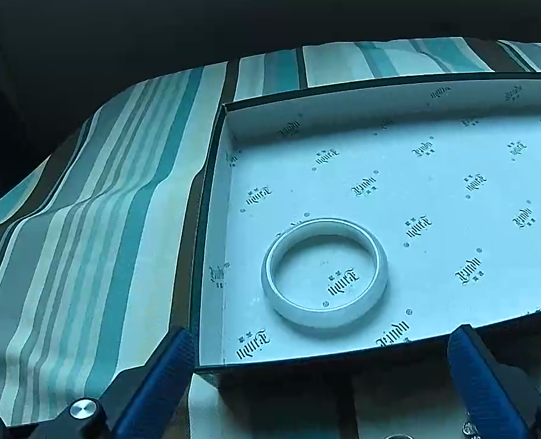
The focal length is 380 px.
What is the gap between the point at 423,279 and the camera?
193mm

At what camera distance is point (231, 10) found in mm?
616

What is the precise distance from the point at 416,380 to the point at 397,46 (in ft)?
1.310

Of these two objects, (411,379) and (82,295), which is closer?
(411,379)

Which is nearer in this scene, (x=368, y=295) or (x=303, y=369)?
(x=303, y=369)

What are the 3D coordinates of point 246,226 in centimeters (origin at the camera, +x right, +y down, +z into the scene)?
(-1.5, 0.5, 24.6)

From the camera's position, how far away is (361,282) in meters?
0.201

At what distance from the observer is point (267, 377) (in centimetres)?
16.0

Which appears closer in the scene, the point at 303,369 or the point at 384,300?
the point at 303,369

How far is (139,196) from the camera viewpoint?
29.4 centimetres

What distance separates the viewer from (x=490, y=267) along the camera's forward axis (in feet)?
0.611

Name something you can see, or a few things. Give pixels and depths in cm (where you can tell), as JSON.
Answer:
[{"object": "white bangle", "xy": [326, 274]}, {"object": "striped cloth", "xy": [45, 266], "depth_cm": 26.5}]

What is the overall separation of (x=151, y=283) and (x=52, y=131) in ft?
2.423

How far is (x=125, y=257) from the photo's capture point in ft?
0.833

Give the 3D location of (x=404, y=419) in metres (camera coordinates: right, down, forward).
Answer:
(0.059, 0.092, 0.148)

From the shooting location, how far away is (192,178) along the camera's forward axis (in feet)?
0.981

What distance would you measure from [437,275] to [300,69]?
303 mm

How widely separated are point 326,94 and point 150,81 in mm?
315
